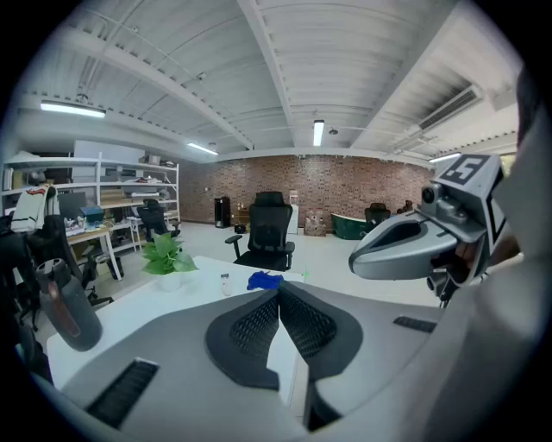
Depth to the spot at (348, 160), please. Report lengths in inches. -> 146.2 inches.
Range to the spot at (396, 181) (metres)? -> 3.435 metres.
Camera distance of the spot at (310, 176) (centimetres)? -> 400.9 centimetres.
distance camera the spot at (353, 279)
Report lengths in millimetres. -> 1668 millimetres.
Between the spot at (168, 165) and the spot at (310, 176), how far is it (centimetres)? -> 405.0 centimetres.
